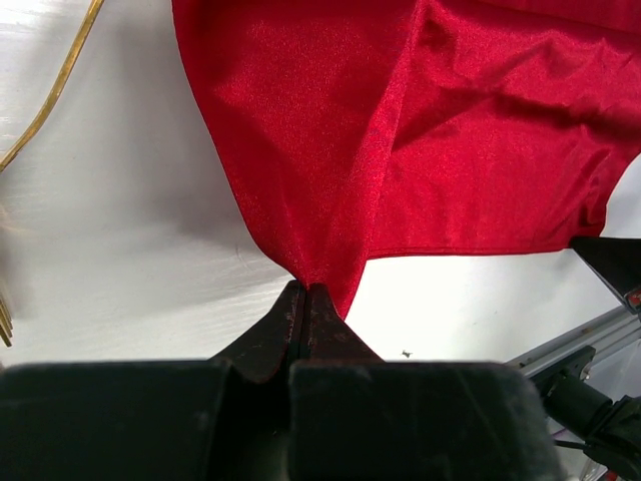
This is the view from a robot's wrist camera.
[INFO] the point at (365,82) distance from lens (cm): 19
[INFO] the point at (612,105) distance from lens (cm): 33
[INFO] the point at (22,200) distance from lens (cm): 15
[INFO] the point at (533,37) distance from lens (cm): 24
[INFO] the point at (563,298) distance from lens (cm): 45
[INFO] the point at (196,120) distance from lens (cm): 17
